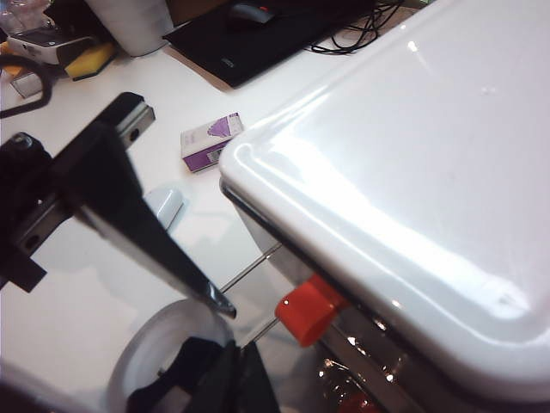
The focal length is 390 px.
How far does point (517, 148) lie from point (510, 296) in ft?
0.155

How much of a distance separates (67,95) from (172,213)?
58.5 cm

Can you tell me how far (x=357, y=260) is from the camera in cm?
9.8

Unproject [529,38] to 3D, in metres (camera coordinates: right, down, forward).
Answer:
(0.092, -0.062, 0.144)

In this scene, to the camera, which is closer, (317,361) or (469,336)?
(469,336)

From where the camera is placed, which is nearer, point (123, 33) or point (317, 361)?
point (317, 361)

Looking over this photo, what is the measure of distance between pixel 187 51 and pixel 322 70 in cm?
29.8

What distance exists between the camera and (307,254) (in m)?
0.116

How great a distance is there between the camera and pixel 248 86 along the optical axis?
0.575 meters

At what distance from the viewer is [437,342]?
80mm

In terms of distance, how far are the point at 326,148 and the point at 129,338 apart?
251 mm

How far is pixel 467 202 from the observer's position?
100mm

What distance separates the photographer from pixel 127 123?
171 mm

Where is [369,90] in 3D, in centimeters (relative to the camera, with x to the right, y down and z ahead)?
(3.5, -4.5, 15.4)

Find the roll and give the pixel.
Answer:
(163, 362)

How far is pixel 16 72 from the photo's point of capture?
41.31 inches

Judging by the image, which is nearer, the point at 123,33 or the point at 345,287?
the point at 345,287

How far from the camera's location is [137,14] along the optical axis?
0.803 meters
